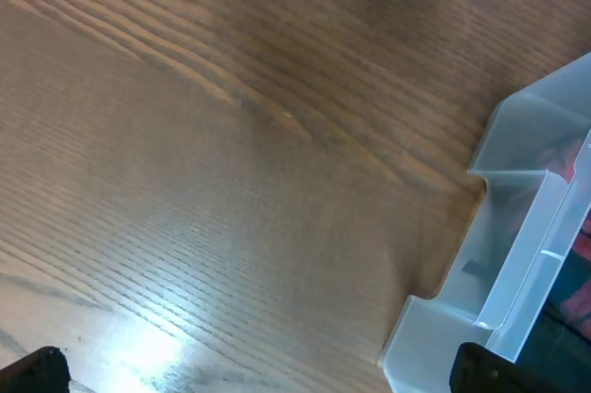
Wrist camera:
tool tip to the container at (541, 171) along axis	5 inches
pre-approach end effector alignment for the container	6 inches right and 0 inches up
